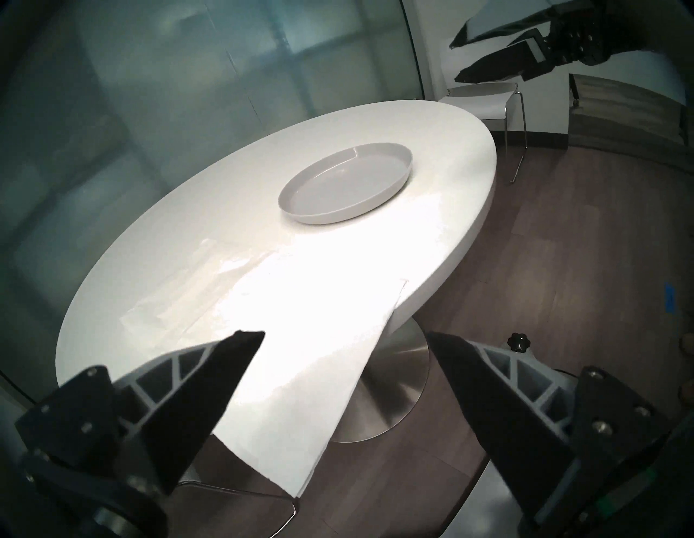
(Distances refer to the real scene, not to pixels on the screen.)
range the point at <189, 102> to the point at <203, 80>: 3.8 inches
further back: the point at <114, 85> or the point at <203, 80>: The point at <203, 80>
the point at <110, 218> distance from the point at <114, 85>: 17.0 inches
depth reading for the point at <382, 315>: 7.5 inches
the point at <258, 70> z-depth: 37.3 inches
the point at <189, 102> range from camera: 32.2 inches
